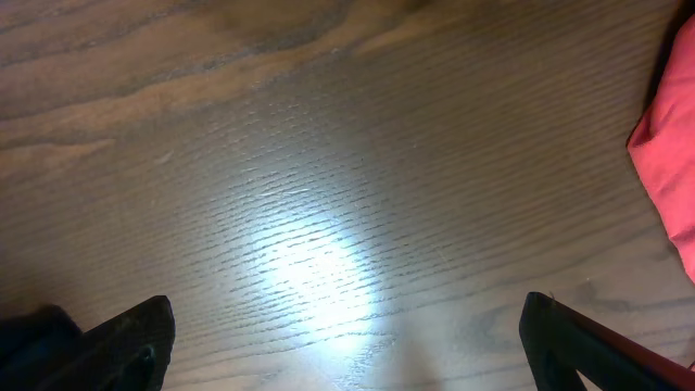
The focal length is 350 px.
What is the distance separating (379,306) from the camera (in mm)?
233

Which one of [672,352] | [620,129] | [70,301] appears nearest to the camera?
[620,129]

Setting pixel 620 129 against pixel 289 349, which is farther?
pixel 289 349

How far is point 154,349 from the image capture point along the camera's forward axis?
8.6cm

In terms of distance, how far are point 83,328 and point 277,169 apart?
17.5 centimetres

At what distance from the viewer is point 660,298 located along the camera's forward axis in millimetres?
236

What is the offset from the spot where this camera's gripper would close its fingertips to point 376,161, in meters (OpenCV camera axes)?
(0.018, -0.053, 0.106)

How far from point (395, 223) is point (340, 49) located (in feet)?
0.338

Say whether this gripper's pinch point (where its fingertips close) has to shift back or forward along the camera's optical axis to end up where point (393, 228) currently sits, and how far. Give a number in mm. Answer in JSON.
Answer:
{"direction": "forward", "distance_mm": 120}

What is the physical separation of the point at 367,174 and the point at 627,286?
0.192m

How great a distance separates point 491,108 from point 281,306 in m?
0.176

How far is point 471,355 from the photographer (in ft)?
0.817

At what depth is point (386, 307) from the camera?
23.3 cm

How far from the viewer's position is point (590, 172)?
0.205 meters

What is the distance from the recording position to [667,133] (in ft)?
0.629

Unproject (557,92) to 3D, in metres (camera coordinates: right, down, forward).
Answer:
(0.116, -0.055, 0.190)

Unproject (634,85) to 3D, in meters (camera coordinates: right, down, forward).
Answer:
(0.158, -0.059, 0.189)

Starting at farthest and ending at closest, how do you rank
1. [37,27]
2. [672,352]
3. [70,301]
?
[672,352] → [70,301] → [37,27]

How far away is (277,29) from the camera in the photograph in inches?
6.95

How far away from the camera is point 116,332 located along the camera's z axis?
73 mm

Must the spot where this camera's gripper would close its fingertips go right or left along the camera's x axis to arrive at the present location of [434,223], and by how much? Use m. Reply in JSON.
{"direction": "right", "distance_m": 0.055}

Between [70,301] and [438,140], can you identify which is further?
[70,301]

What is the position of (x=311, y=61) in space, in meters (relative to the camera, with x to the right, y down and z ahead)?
(-0.017, -0.069, 0.182)

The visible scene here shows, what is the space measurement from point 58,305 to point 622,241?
36.6 centimetres

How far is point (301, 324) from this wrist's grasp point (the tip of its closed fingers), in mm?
153

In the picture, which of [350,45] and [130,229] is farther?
[130,229]

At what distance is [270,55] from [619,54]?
0.600 feet
